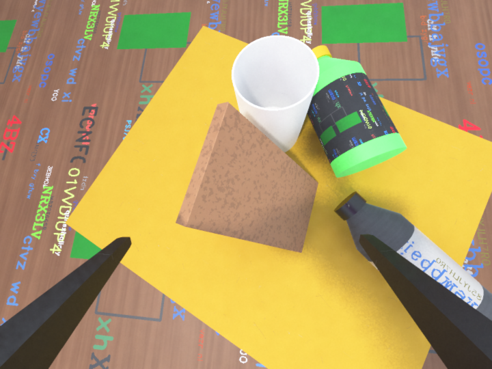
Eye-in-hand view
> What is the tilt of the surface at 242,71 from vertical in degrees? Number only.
0
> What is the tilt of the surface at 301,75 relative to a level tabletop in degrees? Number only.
90
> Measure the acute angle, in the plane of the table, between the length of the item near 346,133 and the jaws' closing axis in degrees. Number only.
72
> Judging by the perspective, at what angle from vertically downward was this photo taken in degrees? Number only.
14
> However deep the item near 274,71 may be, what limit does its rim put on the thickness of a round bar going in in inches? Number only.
3
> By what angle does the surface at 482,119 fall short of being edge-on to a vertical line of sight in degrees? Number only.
90
